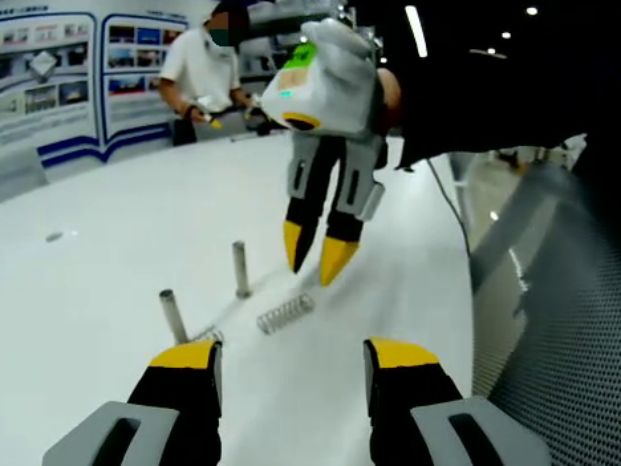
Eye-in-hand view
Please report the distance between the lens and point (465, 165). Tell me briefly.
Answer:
About 1017 mm.
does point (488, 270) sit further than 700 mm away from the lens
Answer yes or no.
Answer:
no
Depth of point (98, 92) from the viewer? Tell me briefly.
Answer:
Estimated at 1498 mm.
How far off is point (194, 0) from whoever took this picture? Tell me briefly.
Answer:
Around 1916 mm.
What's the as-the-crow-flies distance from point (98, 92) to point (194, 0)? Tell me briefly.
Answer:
Straight line: 1408 mm.
